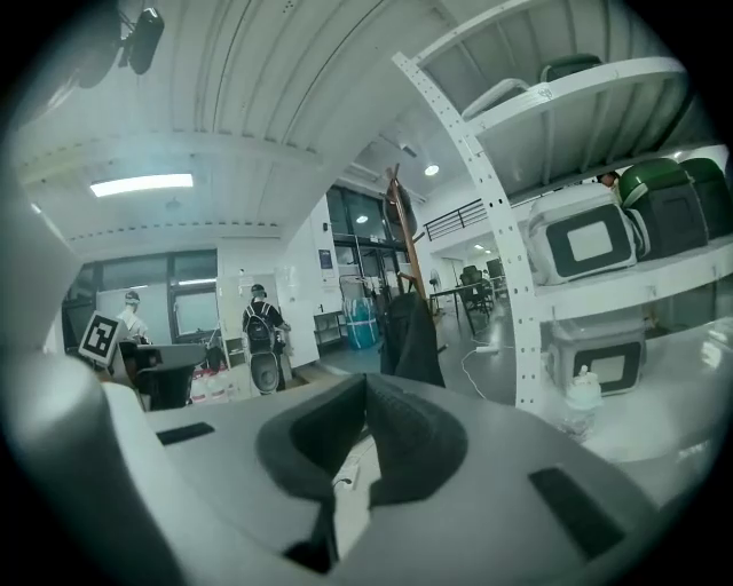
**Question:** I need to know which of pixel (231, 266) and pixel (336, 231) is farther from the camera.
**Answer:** pixel (336, 231)

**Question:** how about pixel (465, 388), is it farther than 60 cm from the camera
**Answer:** yep

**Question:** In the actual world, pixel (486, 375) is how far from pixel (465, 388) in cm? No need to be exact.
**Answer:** around 24 cm

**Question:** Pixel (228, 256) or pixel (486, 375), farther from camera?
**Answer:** pixel (228, 256)

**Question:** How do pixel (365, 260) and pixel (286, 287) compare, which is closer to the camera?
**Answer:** pixel (286, 287)

